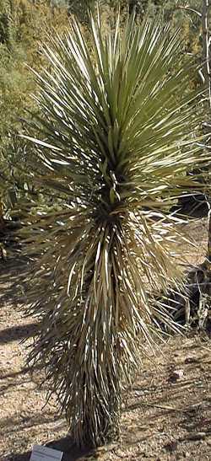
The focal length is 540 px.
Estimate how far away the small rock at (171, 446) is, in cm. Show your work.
Endpoints: (163, 446), (177, 446)
Actual size ~ 9.1 cm
Size in pixels = 177 - 163 = 14 px
Depth = focal length * actual size / size in pixels = 540 * 9.1 / 14 = 351.0 cm
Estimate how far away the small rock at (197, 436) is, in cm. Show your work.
Endpoints: (188, 438), (206, 434)
Actual size ~ 12.7 cm
Size in pixels = sqrt((206 - 188)**2 + (438 - 434)**2) = 18 px
Depth = focal length * actual size / size in pixels = 540 * 12.7 / 18 = 381.0 cm
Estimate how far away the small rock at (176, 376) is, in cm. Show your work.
Endpoints: (168, 379), (183, 371)
Actual size ~ 15.0 cm
Size in pixels = sqrt((183 - 168)**2 + (379 - 371)**2) = 17 px
Depth = focal length * actual size / size in pixels = 540 * 15.0 / 17 = 476.5 cm
